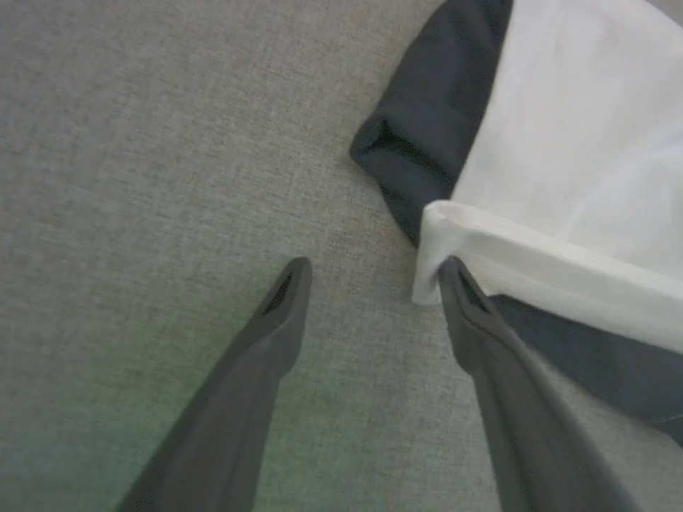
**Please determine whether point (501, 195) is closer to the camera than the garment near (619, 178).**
Yep.

